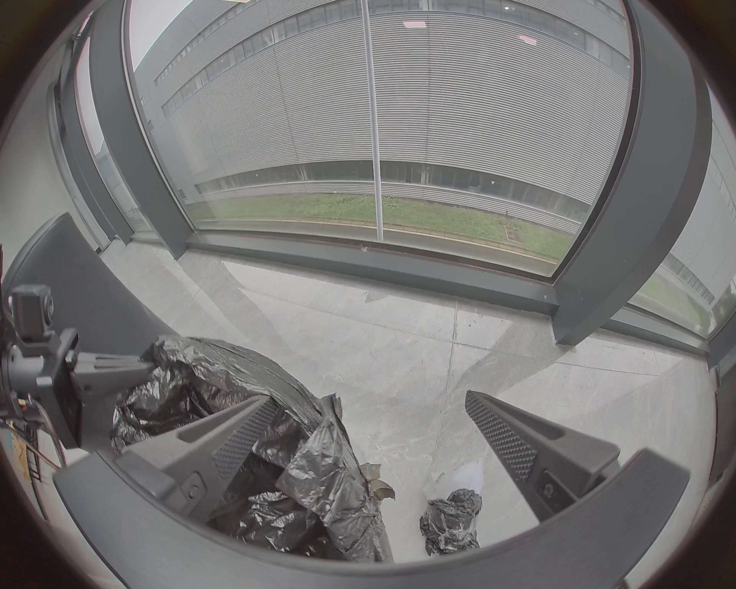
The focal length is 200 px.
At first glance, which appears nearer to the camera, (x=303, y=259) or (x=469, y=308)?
(x=469, y=308)

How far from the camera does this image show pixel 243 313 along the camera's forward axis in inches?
19.12

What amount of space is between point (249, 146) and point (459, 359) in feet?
2.308

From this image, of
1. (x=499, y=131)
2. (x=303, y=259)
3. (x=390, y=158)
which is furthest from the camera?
(x=303, y=259)

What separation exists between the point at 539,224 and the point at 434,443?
475 millimetres

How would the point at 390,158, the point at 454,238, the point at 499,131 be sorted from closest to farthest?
the point at 499,131, the point at 390,158, the point at 454,238

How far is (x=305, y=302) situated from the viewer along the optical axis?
19.22 inches

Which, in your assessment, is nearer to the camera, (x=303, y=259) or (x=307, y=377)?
(x=307, y=377)

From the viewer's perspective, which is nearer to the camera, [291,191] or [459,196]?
[459,196]

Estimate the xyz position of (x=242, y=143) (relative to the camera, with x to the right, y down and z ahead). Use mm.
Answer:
(-322, -395, 386)

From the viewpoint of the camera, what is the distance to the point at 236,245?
0.621 meters

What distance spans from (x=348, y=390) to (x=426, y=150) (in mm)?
471

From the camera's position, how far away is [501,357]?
13.98 inches

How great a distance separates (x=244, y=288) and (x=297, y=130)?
447 millimetres

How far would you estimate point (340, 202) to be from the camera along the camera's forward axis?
1.523 feet

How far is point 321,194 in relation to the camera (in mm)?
461

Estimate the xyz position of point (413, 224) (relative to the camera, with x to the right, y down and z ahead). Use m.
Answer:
(0.109, -0.166, 0.450)

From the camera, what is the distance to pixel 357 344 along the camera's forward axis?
408mm

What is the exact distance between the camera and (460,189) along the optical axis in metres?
0.349

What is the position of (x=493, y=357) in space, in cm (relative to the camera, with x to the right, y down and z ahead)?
(25.8, 12.6, 35.8)

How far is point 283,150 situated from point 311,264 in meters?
0.304

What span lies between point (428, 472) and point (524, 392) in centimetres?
23.6

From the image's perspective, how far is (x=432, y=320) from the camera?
424 mm
